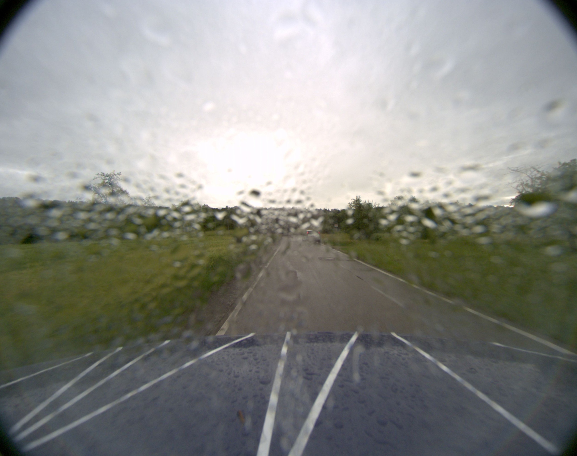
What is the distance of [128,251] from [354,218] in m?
21.8

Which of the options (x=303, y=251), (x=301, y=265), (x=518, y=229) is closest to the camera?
(x=301, y=265)

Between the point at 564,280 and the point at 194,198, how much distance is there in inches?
3056

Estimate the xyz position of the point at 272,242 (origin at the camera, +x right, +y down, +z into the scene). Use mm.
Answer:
(-1817, 1312, 21829)

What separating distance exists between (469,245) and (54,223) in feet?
177

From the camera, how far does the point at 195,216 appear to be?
6589 cm

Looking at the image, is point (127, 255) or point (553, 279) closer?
point (553, 279)

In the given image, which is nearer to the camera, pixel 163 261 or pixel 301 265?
pixel 163 261

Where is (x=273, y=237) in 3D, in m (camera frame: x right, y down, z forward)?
(-2.03, 0.91, 25.01)

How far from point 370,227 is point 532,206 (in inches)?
554

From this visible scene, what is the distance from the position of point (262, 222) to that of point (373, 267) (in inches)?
1695

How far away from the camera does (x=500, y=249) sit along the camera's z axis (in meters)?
18.7

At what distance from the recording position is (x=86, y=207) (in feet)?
87.3

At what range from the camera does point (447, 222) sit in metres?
24.5

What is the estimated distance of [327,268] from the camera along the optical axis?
933 cm

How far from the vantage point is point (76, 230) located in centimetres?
3176

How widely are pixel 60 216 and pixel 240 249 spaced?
40.4 m

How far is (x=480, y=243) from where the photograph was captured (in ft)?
73.9

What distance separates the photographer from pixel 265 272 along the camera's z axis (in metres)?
7.92

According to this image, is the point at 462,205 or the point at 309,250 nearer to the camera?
the point at 309,250

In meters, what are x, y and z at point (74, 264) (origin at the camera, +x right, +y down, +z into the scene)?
(-8.85, 1.39, 8.33)

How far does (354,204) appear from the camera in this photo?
2439cm

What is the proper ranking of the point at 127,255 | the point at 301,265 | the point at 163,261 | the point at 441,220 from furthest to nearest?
the point at 441,220, the point at 127,255, the point at 301,265, the point at 163,261
